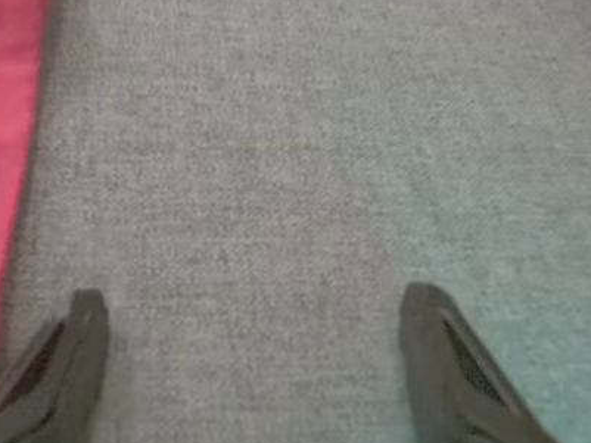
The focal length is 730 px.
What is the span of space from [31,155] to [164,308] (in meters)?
0.036

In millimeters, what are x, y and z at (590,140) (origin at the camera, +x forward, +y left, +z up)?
(139, -54, 15)

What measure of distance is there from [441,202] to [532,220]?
0.016 metres

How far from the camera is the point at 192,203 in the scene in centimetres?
11.3

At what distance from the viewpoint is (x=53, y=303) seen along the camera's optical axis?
0.098m

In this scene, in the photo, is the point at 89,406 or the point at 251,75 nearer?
the point at 89,406

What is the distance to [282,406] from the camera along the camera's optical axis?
0.312 feet

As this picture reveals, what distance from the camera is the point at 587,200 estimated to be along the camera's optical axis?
12.9 centimetres

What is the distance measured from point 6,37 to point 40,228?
0.127 ft

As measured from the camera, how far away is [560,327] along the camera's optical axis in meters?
0.111

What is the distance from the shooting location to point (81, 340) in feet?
0.293

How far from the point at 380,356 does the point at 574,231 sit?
44 millimetres

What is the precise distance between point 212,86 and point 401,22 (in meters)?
0.046

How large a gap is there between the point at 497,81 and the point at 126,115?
0.072 m

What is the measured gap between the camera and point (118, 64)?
13.1 cm

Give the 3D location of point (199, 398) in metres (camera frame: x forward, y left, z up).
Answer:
(0.094, 0.013, -0.023)

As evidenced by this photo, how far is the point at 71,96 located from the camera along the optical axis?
0.124m

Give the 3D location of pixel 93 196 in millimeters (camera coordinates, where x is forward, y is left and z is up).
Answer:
(111, 31, 4)

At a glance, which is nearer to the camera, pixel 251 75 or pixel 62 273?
pixel 62 273

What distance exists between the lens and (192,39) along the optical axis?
13.9cm
